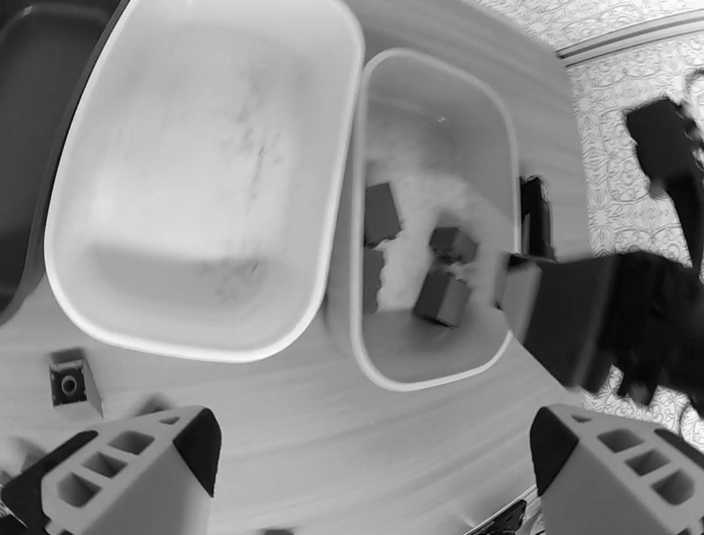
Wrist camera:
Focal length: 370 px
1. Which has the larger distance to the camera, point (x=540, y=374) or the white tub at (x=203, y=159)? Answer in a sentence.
Seen from the camera, of point (x=540, y=374) and the white tub at (x=203, y=159) the further one is point (x=540, y=374).
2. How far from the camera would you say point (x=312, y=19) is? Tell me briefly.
The camera is separated from point (x=312, y=19) by 220 millimetres.
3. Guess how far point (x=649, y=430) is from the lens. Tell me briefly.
The camera sees point (x=649, y=430) at a depth of 60 millimetres.
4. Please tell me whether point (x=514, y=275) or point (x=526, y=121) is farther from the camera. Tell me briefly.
For point (x=514, y=275) versus point (x=526, y=121), the deeper object is point (x=526, y=121).
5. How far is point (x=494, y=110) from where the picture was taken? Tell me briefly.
The camera is separated from point (x=494, y=110) by 294 millimetres.
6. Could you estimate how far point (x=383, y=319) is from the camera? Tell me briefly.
Point (x=383, y=319) has a depth from the camera of 308 millimetres.
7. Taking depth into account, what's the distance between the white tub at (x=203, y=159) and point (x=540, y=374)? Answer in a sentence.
Measured in 3D, the distance from the white tub at (x=203, y=159) to point (x=540, y=374) is 477 millimetres.
